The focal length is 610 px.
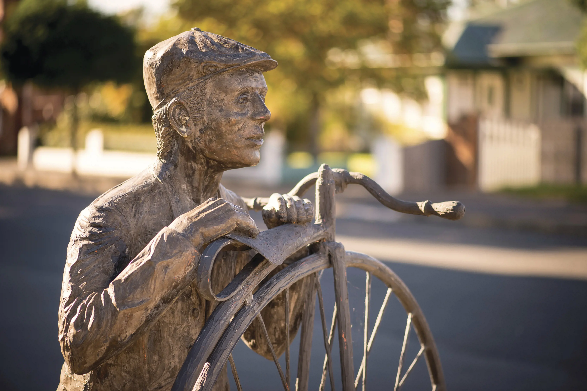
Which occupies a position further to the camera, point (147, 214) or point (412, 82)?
point (412, 82)

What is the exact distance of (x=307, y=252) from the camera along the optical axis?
6.45ft

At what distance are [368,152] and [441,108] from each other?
11.2ft

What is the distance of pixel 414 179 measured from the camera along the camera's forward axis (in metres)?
15.4

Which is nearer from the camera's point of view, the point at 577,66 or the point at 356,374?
the point at 356,374

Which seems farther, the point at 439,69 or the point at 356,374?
the point at 439,69

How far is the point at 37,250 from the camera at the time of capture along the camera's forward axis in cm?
818

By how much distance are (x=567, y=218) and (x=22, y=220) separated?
9.57 m

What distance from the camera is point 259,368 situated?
465 centimetres

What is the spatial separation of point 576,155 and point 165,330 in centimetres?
1703

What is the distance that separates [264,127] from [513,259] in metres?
17.7

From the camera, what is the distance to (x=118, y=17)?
1738 cm

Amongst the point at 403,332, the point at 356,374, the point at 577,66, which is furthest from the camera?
the point at 577,66

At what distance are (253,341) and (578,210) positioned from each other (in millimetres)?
11399

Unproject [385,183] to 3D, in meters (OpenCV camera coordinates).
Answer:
(2.25, -0.29, 14.91)

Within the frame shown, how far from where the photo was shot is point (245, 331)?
2.15 meters

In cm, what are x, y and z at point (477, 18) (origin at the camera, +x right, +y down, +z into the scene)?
(734, -708, 2425)

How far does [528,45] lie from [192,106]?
1980 centimetres

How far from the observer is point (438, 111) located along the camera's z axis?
70.9ft

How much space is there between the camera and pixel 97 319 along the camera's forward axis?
143 cm

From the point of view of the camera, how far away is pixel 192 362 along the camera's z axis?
1.42m

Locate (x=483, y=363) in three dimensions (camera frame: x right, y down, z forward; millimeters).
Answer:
(1430, 1268, 4578)

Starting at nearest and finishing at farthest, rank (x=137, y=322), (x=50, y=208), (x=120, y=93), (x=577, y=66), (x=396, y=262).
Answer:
(x=137, y=322), (x=396, y=262), (x=50, y=208), (x=577, y=66), (x=120, y=93)
